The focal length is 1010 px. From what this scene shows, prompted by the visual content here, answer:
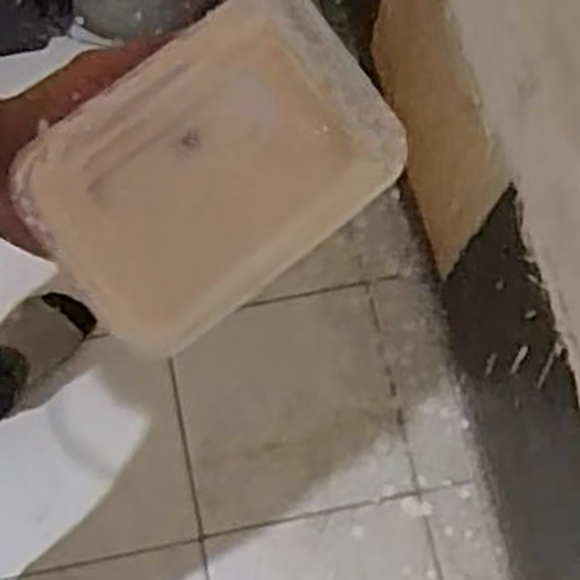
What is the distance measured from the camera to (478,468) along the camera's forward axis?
1428 mm

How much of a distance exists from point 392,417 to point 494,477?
154 millimetres

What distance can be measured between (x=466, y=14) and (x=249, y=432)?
0.687 metres

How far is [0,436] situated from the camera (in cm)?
142.8

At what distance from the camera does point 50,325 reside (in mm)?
1432

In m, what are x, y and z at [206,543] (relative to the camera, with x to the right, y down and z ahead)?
(-0.114, 0.338, 1.406)

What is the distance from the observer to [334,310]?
147.6 cm

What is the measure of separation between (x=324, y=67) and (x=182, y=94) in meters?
0.072

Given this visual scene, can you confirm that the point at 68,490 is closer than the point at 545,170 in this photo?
No

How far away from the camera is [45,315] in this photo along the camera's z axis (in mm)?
1430

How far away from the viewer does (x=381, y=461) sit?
142.8cm

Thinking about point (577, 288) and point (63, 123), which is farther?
point (577, 288)

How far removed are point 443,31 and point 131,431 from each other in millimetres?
715

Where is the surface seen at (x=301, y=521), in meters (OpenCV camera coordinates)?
(0.014, 0.308, 1.410)

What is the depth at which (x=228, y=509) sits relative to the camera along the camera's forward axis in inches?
55.85

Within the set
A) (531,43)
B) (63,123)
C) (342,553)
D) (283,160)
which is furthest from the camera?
(342,553)

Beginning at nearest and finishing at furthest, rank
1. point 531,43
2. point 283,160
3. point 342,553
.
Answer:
point 283,160, point 531,43, point 342,553

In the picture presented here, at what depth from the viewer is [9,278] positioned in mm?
1405

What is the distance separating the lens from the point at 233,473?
143.4 cm

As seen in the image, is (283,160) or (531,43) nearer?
(283,160)

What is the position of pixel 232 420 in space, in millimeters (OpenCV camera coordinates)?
(-82, 182, 1452)

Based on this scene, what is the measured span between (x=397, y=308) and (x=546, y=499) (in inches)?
12.48

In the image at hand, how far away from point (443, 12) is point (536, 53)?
20.9 cm
